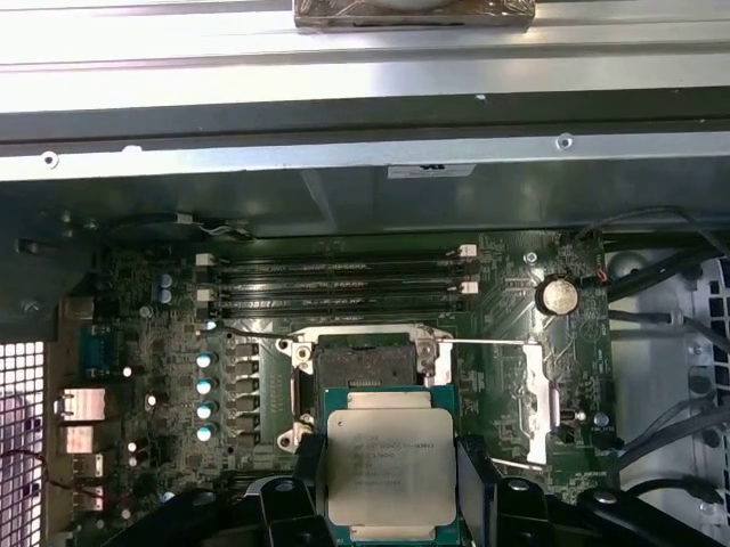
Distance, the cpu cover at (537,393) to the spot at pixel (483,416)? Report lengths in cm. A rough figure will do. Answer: About 5 cm, straight-line.
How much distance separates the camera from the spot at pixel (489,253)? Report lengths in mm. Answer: It's about 266 mm away.
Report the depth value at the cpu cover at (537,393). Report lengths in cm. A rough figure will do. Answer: 22 cm, roughly.
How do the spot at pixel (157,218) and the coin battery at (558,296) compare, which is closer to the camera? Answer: Should be the spot at pixel (157,218).
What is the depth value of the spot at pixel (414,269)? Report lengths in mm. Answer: About 264 mm.
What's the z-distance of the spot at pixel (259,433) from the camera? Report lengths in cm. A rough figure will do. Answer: About 26 cm.
